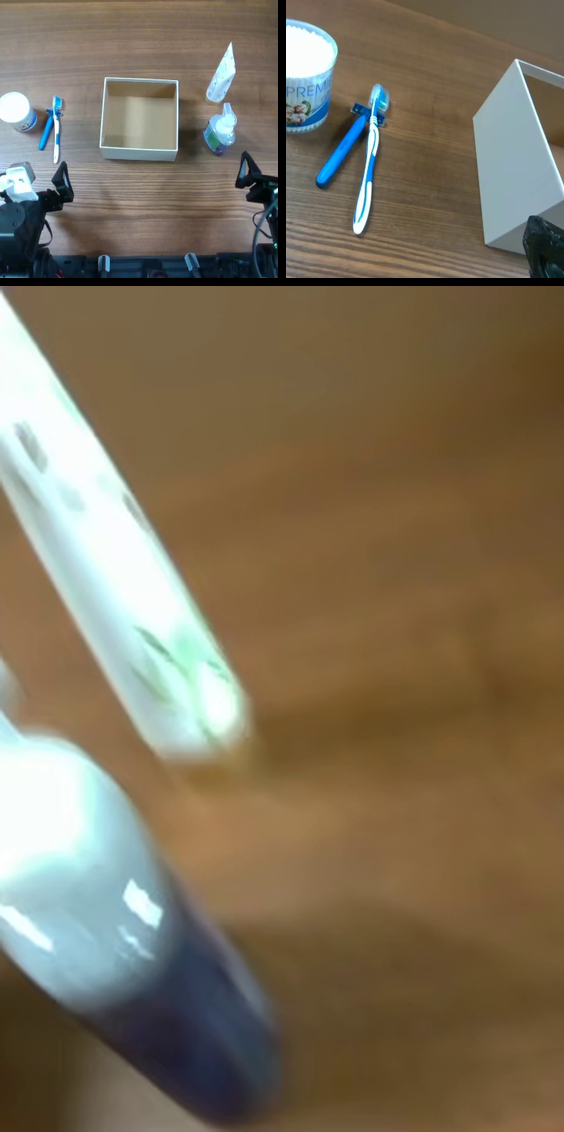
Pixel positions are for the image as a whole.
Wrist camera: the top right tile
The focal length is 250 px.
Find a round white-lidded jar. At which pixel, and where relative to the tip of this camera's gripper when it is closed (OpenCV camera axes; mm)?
[290, 73], offset (-103, -88, 104)

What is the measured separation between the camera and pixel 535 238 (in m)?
0.091

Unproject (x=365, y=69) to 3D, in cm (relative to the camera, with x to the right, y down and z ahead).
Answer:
(-8.6, -10.1, 36.0)

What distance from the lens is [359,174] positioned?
0.815 feet

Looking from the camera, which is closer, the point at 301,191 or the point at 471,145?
the point at 301,191

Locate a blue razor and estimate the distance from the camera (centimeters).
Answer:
(343, 148), 24.4 centimeters

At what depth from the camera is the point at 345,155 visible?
0.245 meters

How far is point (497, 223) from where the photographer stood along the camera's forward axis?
0.243 metres

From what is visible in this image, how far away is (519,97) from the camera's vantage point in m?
0.266

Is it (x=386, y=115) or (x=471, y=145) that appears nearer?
(x=386, y=115)

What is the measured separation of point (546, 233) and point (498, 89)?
256 millimetres

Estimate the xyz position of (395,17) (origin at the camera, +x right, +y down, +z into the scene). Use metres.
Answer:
(-0.059, -0.247, 0.503)

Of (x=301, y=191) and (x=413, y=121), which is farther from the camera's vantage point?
(x=413, y=121)

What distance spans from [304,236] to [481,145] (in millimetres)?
222

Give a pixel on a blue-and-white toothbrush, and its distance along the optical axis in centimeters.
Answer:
[368, 167], 24.4 centimeters

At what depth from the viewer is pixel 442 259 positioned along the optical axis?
22.6 centimetres

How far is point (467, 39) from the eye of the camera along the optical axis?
1.803 feet

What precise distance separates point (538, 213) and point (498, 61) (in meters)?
0.401

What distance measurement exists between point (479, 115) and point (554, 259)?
28.4 centimetres

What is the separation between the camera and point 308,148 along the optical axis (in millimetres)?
245
